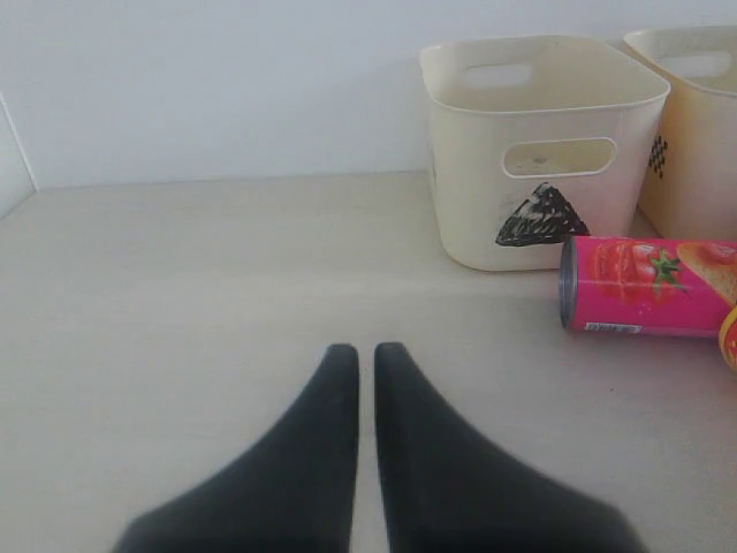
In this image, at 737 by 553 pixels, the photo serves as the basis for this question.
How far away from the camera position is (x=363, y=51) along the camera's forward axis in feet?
2.045

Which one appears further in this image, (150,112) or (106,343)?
(150,112)

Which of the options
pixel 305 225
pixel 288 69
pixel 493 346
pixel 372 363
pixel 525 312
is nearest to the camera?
pixel 372 363

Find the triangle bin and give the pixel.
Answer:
(536, 144)

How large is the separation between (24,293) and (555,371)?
0.452m

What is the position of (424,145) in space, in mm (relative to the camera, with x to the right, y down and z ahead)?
(70, -126, 679)

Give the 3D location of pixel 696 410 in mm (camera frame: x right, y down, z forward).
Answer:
(200, 97, 347)

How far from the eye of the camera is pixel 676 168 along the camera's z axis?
0.465m

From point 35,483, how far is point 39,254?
30.5cm

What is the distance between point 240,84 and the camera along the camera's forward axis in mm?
650

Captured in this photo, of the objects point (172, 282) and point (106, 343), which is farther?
point (172, 282)

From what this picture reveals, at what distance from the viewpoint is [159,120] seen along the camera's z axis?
678 mm

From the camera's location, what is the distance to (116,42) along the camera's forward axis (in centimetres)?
63.1

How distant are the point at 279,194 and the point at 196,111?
0.454 ft

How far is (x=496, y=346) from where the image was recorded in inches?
16.06

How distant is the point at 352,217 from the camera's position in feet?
1.961

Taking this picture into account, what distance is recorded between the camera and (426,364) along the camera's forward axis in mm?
396

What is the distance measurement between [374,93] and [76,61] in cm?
33.8
